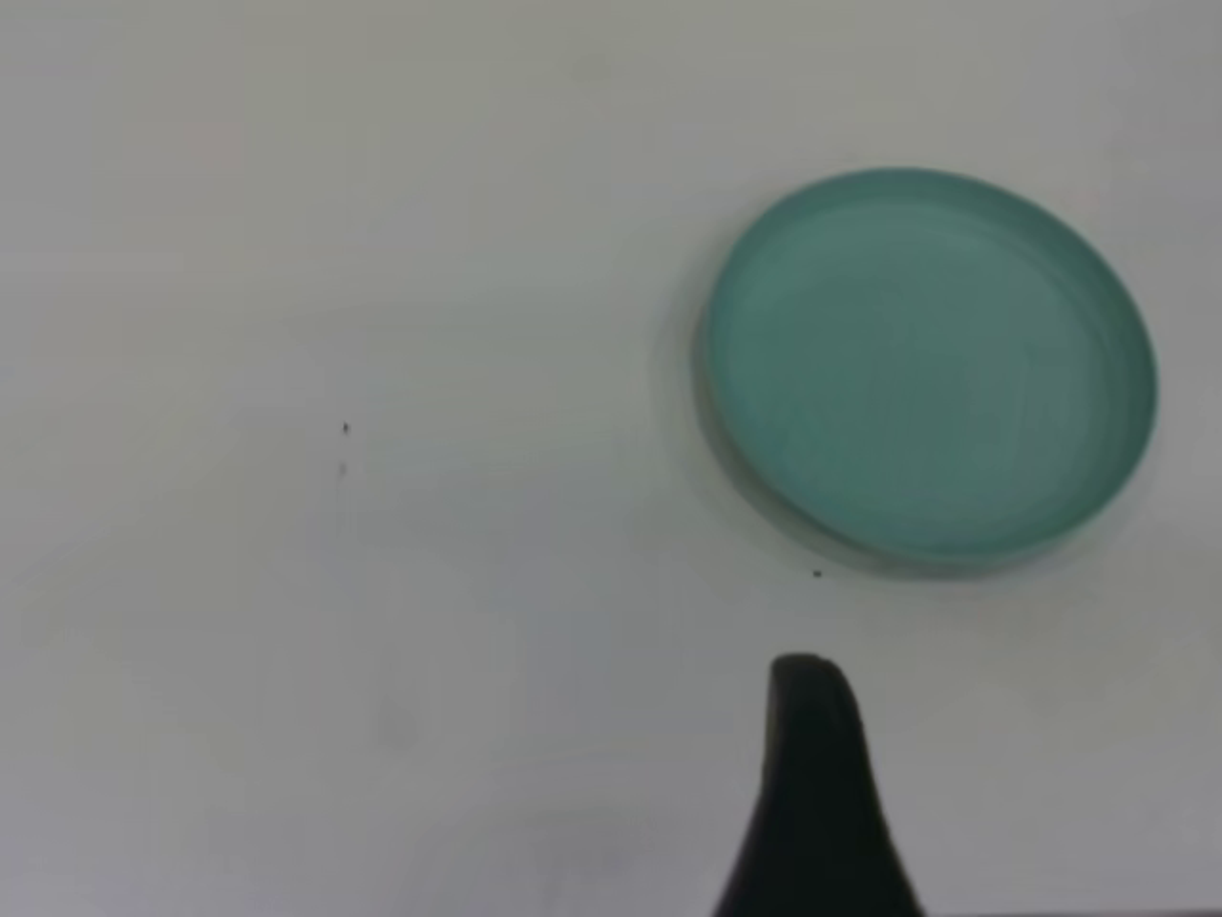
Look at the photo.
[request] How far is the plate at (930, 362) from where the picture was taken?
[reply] 52.5 centimetres
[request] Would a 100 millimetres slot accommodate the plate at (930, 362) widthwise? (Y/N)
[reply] N
